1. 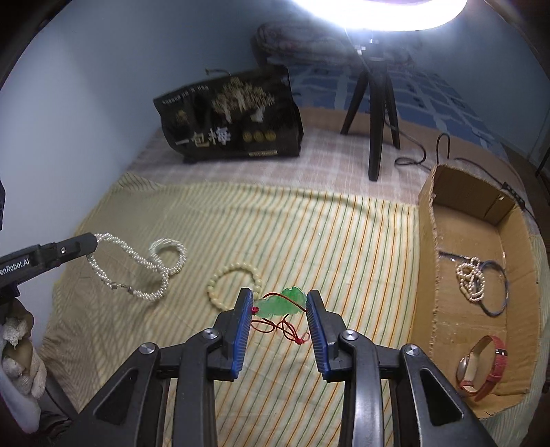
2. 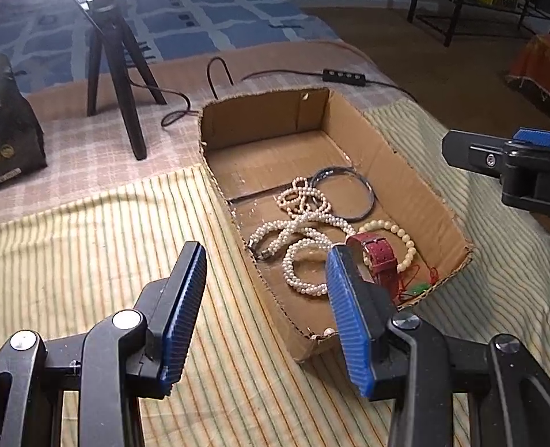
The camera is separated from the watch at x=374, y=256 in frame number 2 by 10.1 inches.
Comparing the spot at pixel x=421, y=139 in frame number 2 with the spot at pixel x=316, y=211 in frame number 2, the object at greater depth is the spot at pixel x=421, y=139 in frame number 2.
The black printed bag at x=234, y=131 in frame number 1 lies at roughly 11.8 inches from the camera.
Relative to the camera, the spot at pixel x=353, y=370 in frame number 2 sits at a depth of 3.1 inches.
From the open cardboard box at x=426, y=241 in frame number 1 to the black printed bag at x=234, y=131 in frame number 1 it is 12.0 inches.
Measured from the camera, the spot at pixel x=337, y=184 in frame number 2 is 15.0 inches away.
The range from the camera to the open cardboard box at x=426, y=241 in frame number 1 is 6.8 inches.
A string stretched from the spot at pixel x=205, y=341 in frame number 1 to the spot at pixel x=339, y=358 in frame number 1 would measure 2.1 inches.
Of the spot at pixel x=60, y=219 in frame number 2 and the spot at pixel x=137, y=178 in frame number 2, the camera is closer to the spot at pixel x=60, y=219 in frame number 2.
